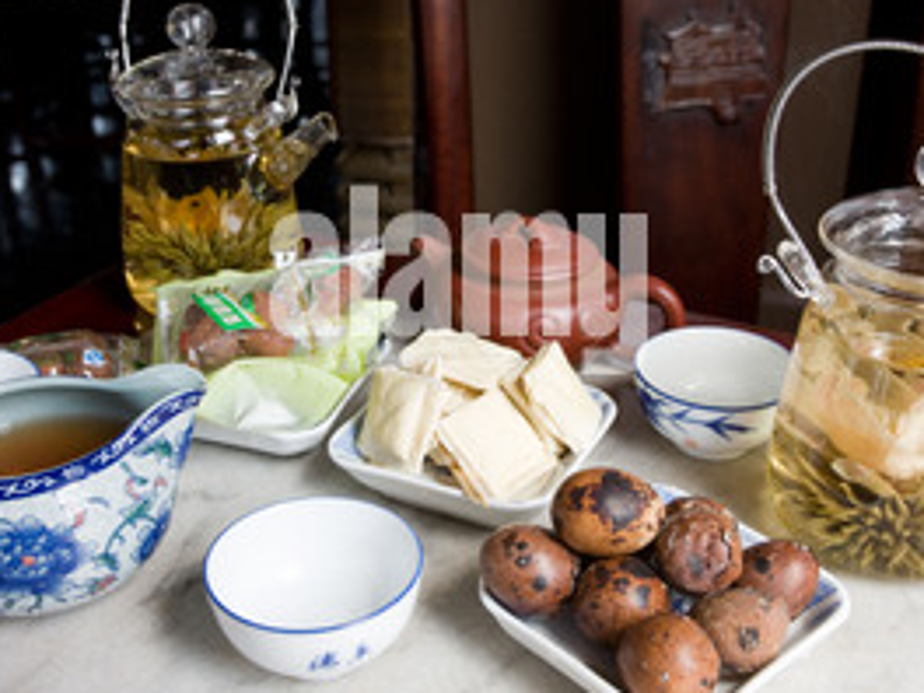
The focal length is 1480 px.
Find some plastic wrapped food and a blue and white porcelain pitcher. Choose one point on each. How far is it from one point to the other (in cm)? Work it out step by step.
Plastic wrapped food: pixel (278, 316), depth ~ 59.8 cm
Blue and white porcelain pitcher: pixel (19, 509), depth ~ 45.7 cm
Gap across the image ~ 8.7 cm
Depth gap = 59.8 - 45.7 = 14.1 cm
Distance = sqrt(gap across the image**2 + depth gap**2) = sqrt(8.7**2 + 14.1**2) = 16.6 cm
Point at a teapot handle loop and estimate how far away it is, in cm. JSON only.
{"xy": [796, 246], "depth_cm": 49.9}
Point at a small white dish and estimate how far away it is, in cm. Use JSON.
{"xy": [603, 663], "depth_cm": 45.7}
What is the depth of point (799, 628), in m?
0.47
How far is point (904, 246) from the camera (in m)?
0.50
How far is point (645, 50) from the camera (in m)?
0.79
